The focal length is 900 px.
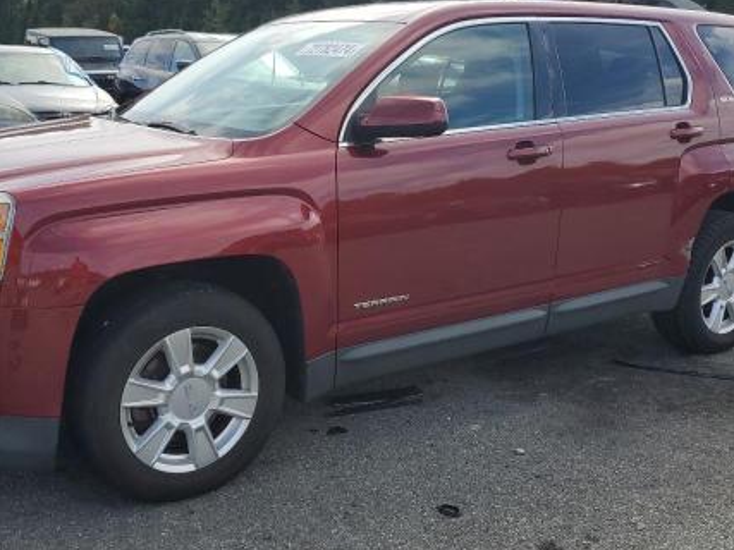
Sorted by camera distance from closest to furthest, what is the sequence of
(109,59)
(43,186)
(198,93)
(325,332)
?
(43,186), (325,332), (198,93), (109,59)

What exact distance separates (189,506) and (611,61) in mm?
2829

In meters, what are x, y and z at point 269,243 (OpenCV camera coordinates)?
(-0.34, -0.11, 3.16)

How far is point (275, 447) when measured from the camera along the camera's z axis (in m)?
3.70

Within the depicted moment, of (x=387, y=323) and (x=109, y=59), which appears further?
(x=109, y=59)

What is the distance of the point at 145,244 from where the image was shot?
290cm

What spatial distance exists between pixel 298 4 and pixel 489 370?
5590 centimetres

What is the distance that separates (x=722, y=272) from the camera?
4.99m

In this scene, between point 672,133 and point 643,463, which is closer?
point 643,463

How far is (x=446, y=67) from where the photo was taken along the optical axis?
378cm

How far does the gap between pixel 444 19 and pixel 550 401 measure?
1.82 m

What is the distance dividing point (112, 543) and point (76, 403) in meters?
0.48

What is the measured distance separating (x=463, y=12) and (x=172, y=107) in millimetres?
1328

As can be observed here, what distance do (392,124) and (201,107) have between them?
98cm

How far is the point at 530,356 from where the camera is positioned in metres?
4.96

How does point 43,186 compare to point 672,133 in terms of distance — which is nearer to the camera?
point 43,186

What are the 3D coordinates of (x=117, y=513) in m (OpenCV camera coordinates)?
(-0.87, 0.83, 3.11)

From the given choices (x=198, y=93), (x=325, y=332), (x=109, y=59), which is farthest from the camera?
(x=109, y=59)

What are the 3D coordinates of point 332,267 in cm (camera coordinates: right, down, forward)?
(-13, -3, 336)

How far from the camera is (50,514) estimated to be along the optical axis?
121 inches

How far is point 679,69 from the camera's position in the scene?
4.65 meters

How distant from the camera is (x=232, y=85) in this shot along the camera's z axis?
3942 millimetres

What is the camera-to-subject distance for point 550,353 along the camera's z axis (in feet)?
16.5
